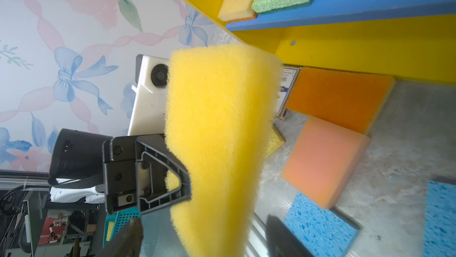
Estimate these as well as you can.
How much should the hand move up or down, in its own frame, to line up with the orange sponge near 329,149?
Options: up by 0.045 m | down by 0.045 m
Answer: down by 0.045 m
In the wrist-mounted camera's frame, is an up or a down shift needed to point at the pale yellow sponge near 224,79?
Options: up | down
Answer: up
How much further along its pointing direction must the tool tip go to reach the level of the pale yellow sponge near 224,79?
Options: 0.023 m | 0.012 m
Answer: 0.023 m
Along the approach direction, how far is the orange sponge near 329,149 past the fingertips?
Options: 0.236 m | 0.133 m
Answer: 0.133 m
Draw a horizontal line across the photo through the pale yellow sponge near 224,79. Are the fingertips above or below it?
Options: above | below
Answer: below
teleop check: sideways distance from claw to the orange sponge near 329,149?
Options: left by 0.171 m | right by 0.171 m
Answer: right by 0.171 m
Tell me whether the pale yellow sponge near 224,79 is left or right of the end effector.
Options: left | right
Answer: right
